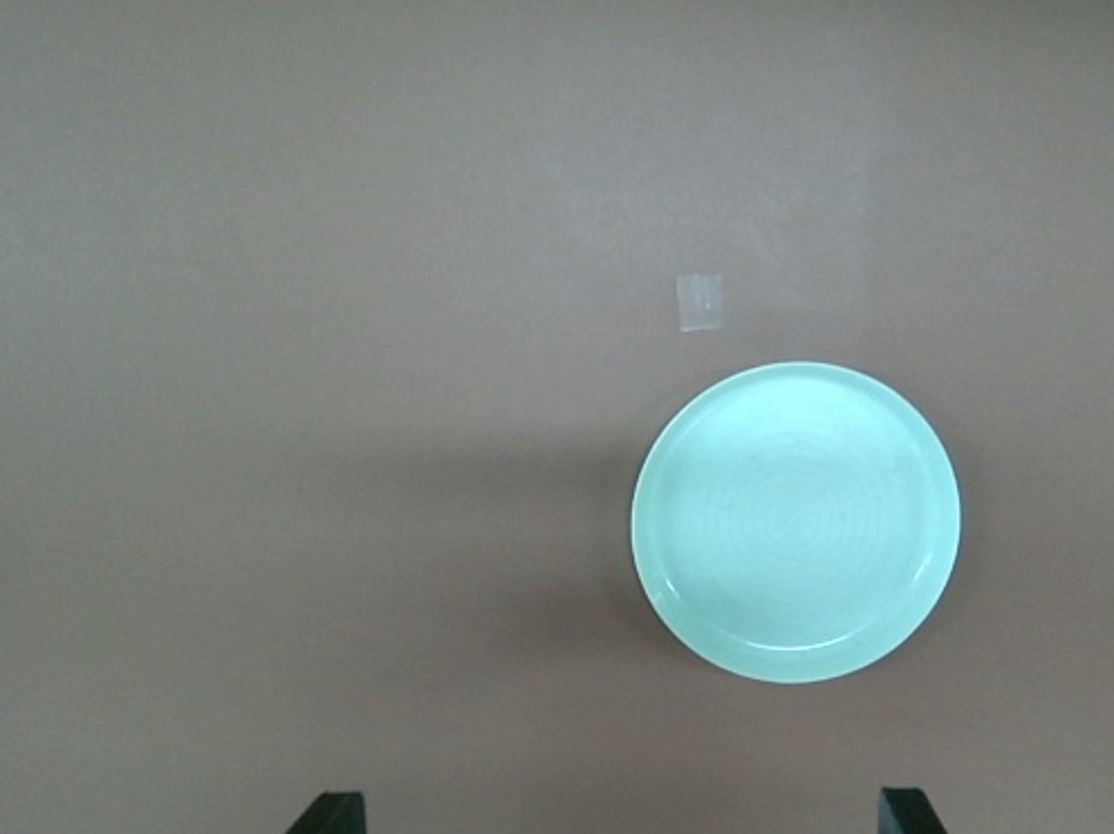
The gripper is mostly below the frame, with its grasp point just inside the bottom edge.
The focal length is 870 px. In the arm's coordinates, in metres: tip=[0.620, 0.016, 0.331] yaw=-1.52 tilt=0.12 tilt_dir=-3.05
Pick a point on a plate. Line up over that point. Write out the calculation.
Plate: pixel (796, 494)
Where the gripper would land: (655, 469)
Gap right in the picture: about 0.080 m
Gap up in the picture: about -0.016 m
Picture right, in the arm's axes = (cos(yaw), sin(yaw)) = (cos(-1.52), sin(-1.52)) = (0.051, -0.999)
Picture up, in the arm's axes = (-sin(yaw), cos(yaw)) = (0.999, 0.051)
Move = gap right * picture right + gap up * picture up = 0.080 * (0.051, -0.999) + (-0.016) * (0.999, 0.051) = (-0.012, -0.081) m
Target = tip + move = (0.620, 0.016) + (-0.012, -0.081) = (0.608, -0.065) m
Length of the move = sqrt((-0.012)^2 + (-0.081)^2) = 0.082 m
Lined up to begin with (within 0.02 m)? 0.082 >= 0.02, so no
